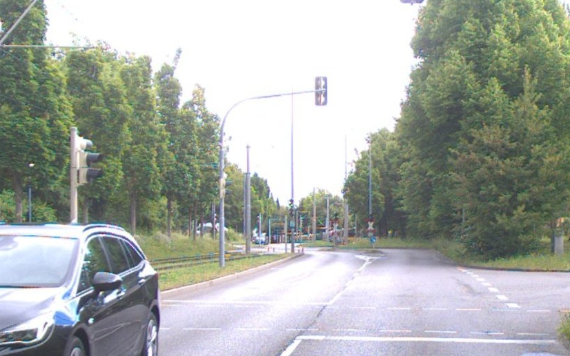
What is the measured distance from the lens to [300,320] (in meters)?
18.7

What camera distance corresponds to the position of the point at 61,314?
896 centimetres

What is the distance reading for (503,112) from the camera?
53444 mm

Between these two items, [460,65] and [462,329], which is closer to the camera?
[462,329]

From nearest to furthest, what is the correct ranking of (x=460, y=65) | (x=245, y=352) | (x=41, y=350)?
1. (x=41, y=350)
2. (x=245, y=352)
3. (x=460, y=65)

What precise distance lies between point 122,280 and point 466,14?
4886 cm

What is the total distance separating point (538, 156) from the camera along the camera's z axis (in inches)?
2106

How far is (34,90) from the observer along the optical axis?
4727cm

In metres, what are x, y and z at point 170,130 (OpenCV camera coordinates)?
(-7.72, -3.05, 77.31)

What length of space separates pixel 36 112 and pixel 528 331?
35.2 m

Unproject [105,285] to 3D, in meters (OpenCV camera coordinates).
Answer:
(-1.56, 0.91, 10.07)

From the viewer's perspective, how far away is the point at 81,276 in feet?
35.6

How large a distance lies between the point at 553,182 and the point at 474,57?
333 inches

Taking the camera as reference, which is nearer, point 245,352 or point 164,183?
point 245,352

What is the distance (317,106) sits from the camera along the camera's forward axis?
129 ft

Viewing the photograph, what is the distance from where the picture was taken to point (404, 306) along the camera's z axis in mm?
22319

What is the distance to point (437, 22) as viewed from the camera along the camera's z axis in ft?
201

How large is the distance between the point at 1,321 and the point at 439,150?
166 feet

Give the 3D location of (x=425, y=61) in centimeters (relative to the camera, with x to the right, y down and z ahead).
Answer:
(811, -640, 6418)

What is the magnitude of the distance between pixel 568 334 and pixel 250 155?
62.8 meters

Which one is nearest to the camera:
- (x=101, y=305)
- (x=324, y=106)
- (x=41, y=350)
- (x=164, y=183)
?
(x=41, y=350)

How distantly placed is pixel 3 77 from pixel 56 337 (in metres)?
39.7

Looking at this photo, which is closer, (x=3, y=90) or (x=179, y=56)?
(x=3, y=90)
